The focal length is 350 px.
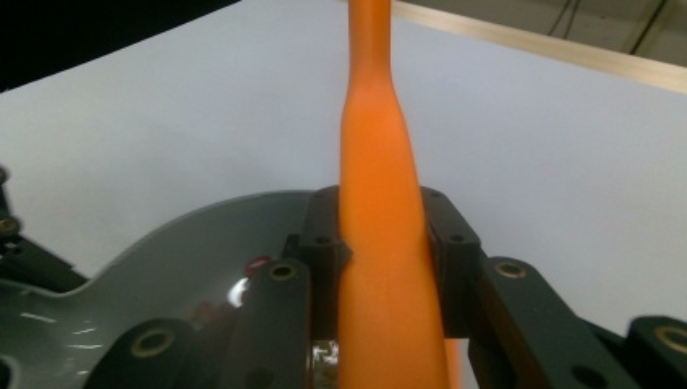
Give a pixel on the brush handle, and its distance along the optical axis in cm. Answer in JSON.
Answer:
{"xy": [381, 243], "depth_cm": 8.6}

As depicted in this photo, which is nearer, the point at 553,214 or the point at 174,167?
the point at 553,214

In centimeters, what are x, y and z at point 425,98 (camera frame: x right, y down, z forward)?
(6.7, -7.9, 28.5)

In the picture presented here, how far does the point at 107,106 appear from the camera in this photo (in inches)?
11.40

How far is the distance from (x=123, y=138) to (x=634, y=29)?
1436 millimetres

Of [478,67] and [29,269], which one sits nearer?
[29,269]

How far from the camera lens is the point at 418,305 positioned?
0.076 m

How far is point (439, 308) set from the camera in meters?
0.081

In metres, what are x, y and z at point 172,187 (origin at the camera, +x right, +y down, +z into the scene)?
(-0.109, -0.005, 0.224)

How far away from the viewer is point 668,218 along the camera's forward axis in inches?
7.69

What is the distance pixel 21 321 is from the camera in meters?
0.128

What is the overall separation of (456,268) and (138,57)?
386mm

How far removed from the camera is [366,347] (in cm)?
7.1

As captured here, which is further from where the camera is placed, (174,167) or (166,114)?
(166,114)

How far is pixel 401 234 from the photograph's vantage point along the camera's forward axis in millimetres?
88

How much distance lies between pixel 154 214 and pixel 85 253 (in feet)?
0.131

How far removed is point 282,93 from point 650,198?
26.3 centimetres

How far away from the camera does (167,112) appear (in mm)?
280
